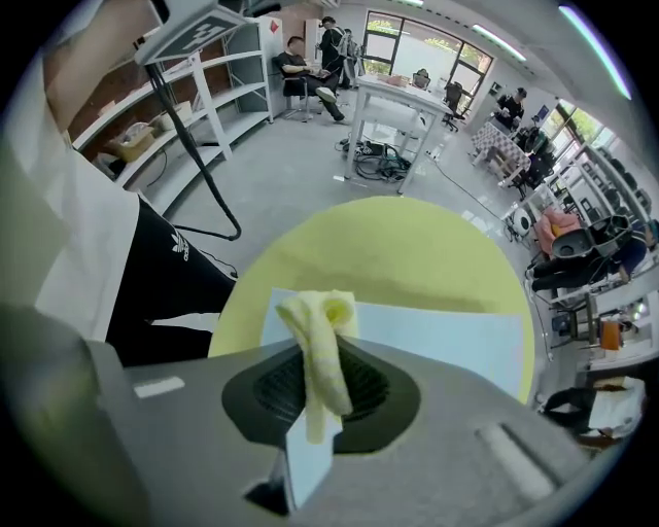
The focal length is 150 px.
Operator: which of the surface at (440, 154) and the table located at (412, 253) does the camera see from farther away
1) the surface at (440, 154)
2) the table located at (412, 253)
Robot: 1
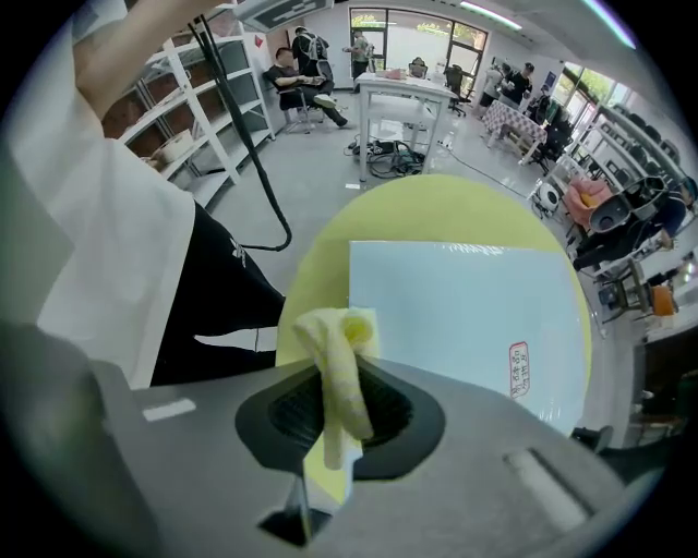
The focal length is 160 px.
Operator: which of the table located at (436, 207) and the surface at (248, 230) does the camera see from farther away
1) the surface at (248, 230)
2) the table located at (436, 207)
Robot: 1
